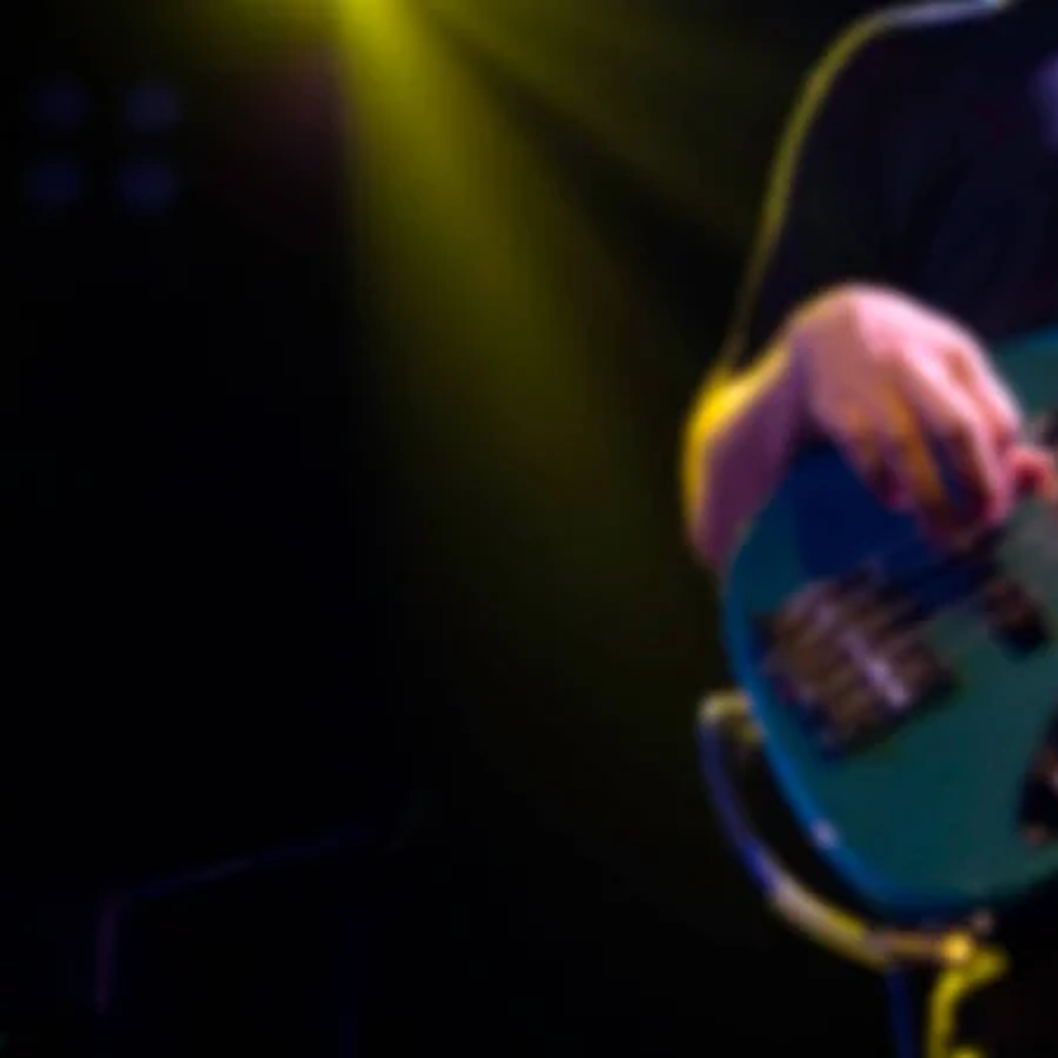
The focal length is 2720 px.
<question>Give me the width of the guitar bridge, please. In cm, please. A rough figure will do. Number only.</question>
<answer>9</answer>
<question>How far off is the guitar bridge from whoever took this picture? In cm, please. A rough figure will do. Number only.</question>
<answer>131</answer>
